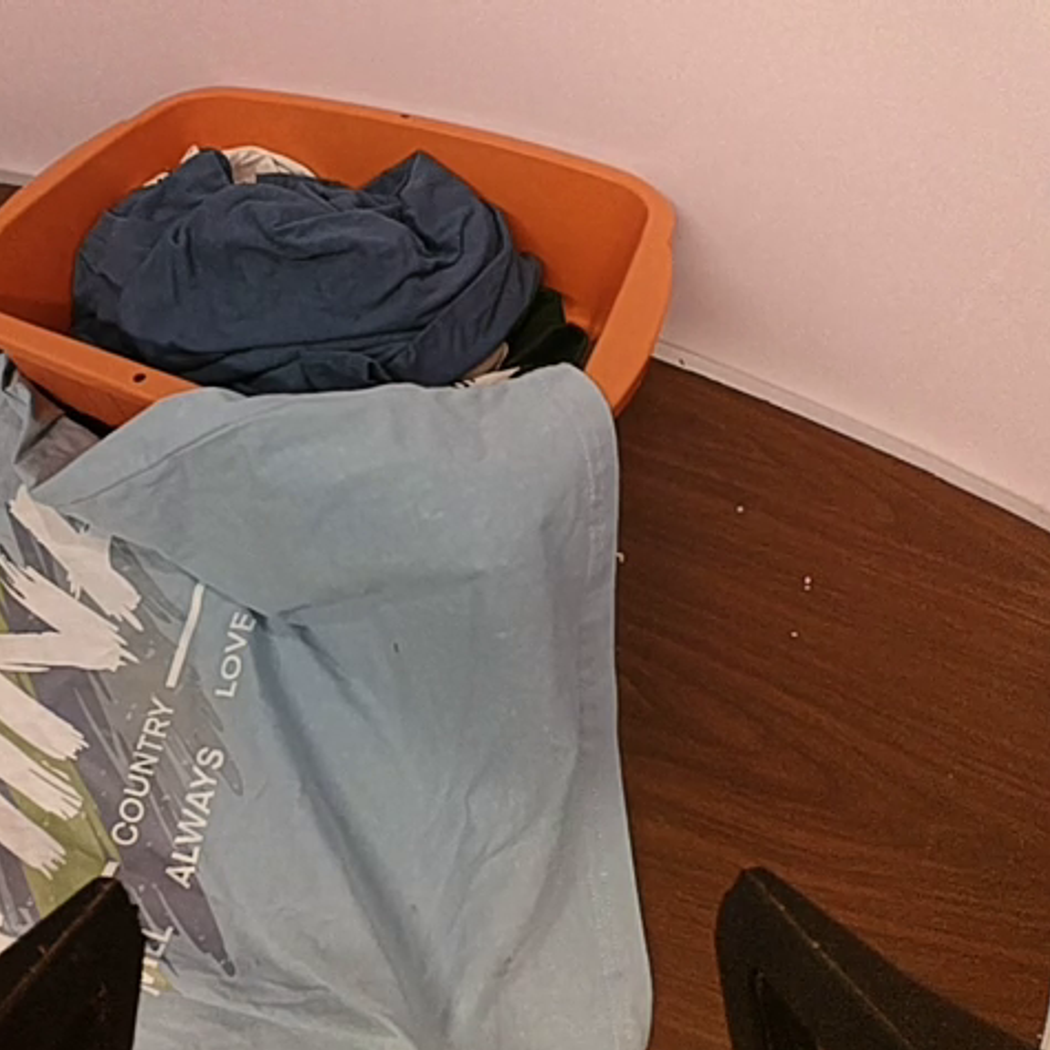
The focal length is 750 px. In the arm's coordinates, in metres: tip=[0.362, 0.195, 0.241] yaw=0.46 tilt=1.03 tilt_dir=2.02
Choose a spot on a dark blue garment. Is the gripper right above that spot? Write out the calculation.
Dark blue garment: at (281, 281)
Going straight down, the gripper lands at: (420, 967)
Error right in the picture ≈ -0.075 m
Error up in the picture ≈ 0.336 m
Picture right, in the arm's axes = (cos(yaw), sin(yaw)) = (cos(0.46), sin(0.46)) = (0.896, 0.444)
Picture up, in the arm's axes = (-sin(yaw), cos(yaw)) = (-0.444, 0.896)
Move = error right · picture right + error up · picture up = -0.075 · (0.896, 0.444) + 0.336 · (-0.444, 0.896) = (-0.216, 0.268) m
New position = tip + move = (0.362, 0.195) + (-0.216, 0.268) = (0.146, 0.463) m
Length of the move = √((-0.216)² + 0.268²) = 0.344 m
Lined up (within 0.02 m)? 0.344 ≥ 0.02, so no
